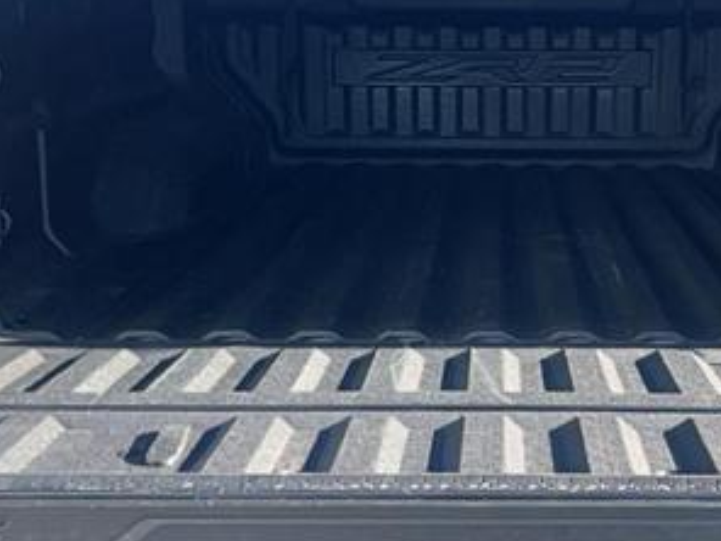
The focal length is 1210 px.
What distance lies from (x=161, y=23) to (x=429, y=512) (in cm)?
261

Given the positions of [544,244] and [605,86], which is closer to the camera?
[544,244]

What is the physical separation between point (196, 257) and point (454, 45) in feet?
4.64

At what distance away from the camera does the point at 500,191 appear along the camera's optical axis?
4154mm

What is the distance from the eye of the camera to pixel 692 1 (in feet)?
13.4

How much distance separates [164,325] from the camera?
2894 mm

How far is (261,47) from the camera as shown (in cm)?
436

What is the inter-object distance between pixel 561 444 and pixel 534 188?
87.7 inches

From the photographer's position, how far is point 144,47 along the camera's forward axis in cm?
387

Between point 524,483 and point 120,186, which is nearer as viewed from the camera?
point 524,483

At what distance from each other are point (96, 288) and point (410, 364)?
1.00 m

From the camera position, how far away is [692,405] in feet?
7.14

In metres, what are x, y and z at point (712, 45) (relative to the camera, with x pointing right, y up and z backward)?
(1.25, 0.80, -4.16)

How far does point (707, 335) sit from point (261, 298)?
1117mm

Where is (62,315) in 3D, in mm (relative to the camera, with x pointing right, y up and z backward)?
(-678, -100, -2881)

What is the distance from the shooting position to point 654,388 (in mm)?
2293

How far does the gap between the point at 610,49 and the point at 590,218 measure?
2.64 ft

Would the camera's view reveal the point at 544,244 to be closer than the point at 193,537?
No

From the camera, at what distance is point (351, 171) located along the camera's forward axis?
4370mm

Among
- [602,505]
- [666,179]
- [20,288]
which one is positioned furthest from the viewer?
[666,179]

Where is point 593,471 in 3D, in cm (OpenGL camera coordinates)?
(36, -31, -187)

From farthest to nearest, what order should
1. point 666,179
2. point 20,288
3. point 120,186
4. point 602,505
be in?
point 666,179, point 120,186, point 20,288, point 602,505

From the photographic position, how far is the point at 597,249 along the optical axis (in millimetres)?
3463
